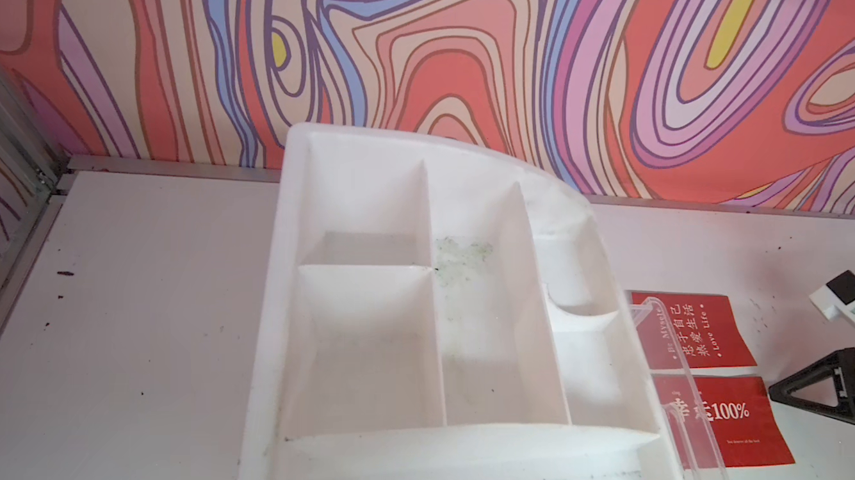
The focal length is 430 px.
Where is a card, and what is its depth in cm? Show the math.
Location: (697, 316)
Edge pixels: (690, 294), (694, 368)
Size in pixels = √((694 - 690)² + (368 - 294)²) = 74 px
Real size ≈ 9.5 cm
Distance from the camera = focal length × real size / size in pixels = 430 × 9.5 / 74 = 55.2 cm
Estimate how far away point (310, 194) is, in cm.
19.2
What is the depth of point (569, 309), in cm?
23.9
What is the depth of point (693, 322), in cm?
53.5
